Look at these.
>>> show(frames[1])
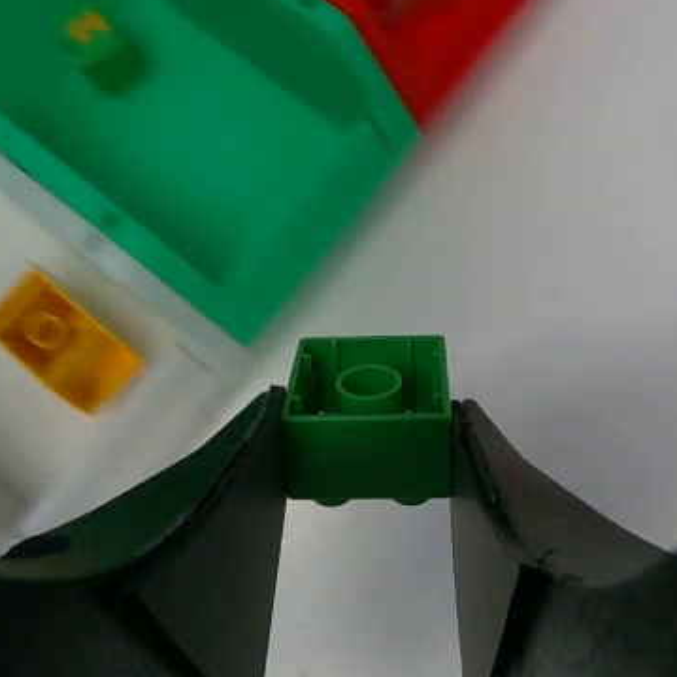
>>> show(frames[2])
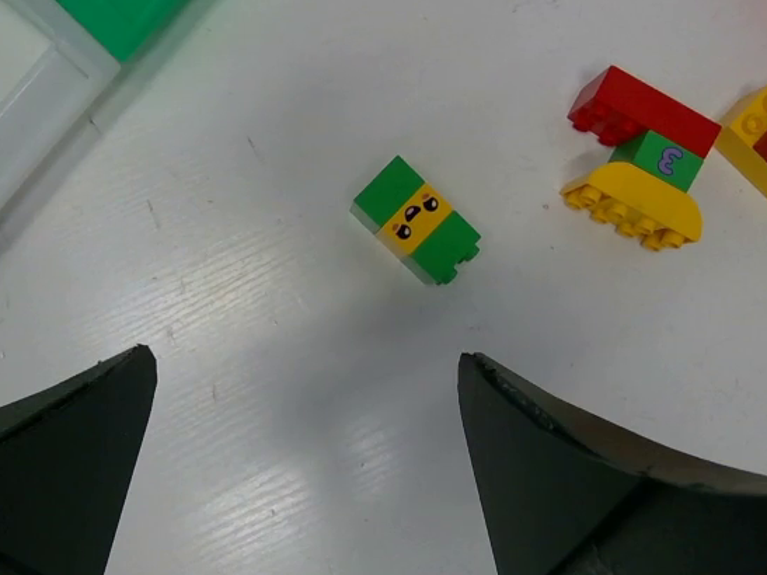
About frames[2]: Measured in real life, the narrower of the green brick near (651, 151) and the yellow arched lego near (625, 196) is the green brick.
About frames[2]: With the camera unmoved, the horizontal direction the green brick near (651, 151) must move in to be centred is left.
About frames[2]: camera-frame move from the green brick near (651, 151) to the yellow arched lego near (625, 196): 1.3 cm left, 2.2 cm down and 0.1 cm back
